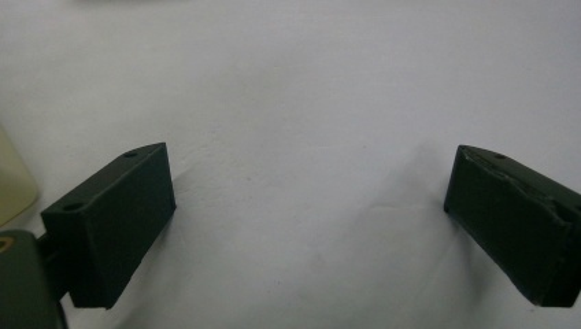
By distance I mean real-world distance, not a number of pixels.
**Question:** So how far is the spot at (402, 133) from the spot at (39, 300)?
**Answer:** 11.0 cm.

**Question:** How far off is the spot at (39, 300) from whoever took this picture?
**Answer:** 4.6 cm.

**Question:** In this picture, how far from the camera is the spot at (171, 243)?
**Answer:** 9.3 cm.

